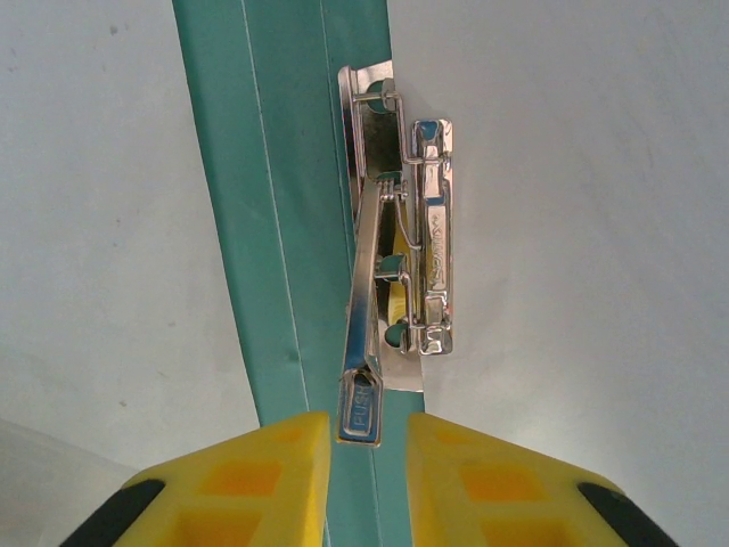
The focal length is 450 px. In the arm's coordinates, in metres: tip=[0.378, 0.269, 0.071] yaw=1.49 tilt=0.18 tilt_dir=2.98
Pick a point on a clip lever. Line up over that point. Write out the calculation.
Clip lever: pixel (367, 296)
Spot straight below the gripper: (368, 433)
Gap right in the picture ≈ -0.001 m
Gap up in the picture ≈ 0.024 m
Picture right, in the arm's axes = (cos(yaw), sin(yaw)) = (cos(1.49), sin(1.49)) = (0.081, 0.997)
Picture up, in the arm's axes = (-sin(yaw), cos(yaw)) = (-0.997, 0.081)
Move = gap right × picture right + gap up × picture up = -0.001 × (0.081, 0.997) + 0.024 × (-0.997, 0.081) = (-0.024, 0.001) m
Goal = tip + move = (0.378, 0.269) + (-0.024, 0.001) = (0.354, 0.270) m
Distance to move = √((-0.024)² + 0.001²) = 0.024 m
Lined up before the move (within 0.02 m)? 0.024 ≥ 0.02, so no
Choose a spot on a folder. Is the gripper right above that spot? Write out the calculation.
Folder: pixel (262, 170)
Spot straight below the gripper: (368, 433)
Gap right in the picture ≈ -0.030 m
Gap up in the picture ≈ 0.051 m
Picture right, in the arm's axes = (cos(yaw), sin(yaw)) = (cos(1.49), sin(1.49)) = (0.081, 0.997)
Picture up, in the arm's axes = (-sin(yaw), cos(yaw)) = (-0.997, 0.081)
Move = gap right × picture right + gap up × picture up = -0.030 × (0.081, 0.997) + 0.051 × (-0.997, 0.081) = (-0.053, -0.026) m
Goal = tip + move = (0.378, 0.269) + (-0.053, -0.026) = (0.325, 0.243) m
Distance to move = √((-0.053)² + (-0.026)²) = 0.059 m
Lined up (within 0.02 m)? 0.059 ≥ 0.02, so no
